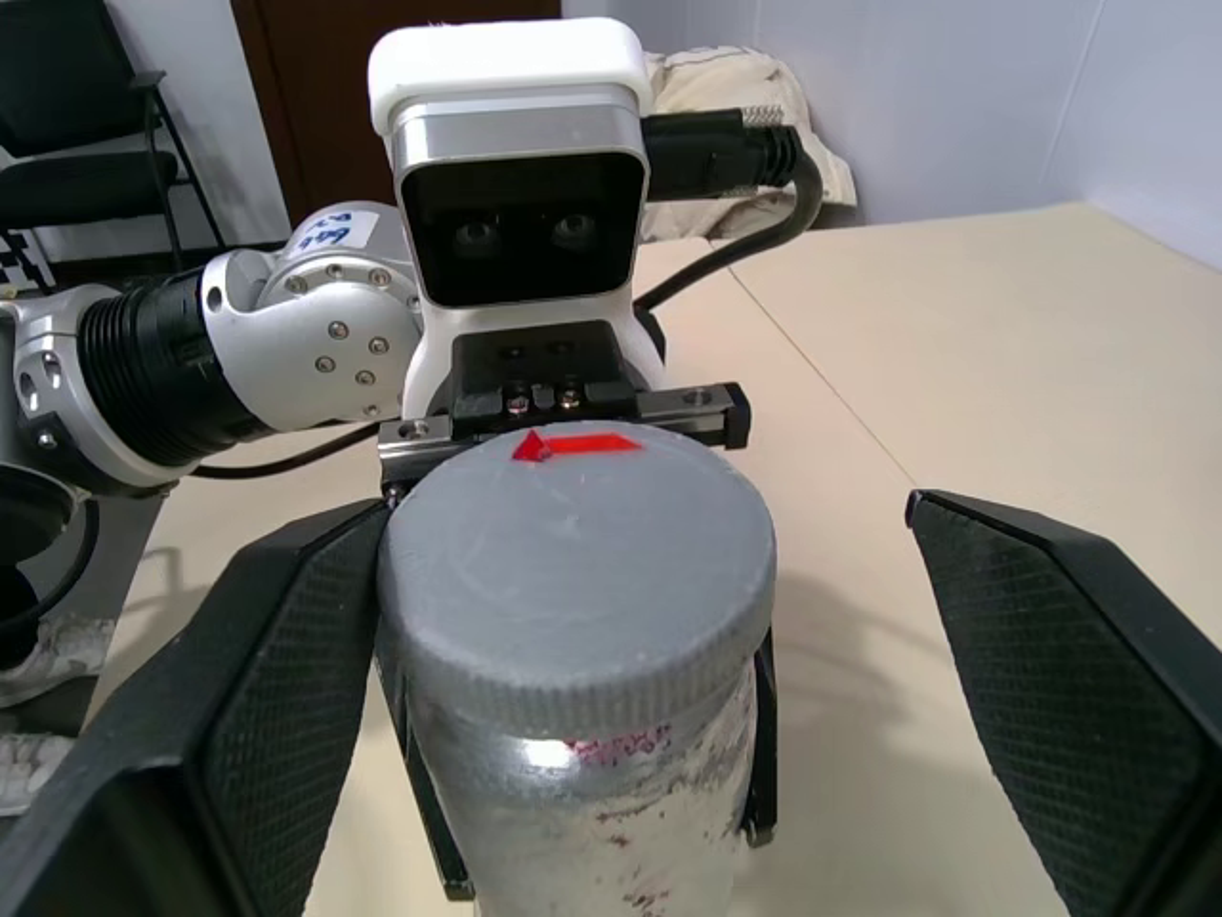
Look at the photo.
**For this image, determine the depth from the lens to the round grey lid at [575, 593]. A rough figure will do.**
8 centimeters.

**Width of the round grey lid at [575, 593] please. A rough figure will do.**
4 centimeters.

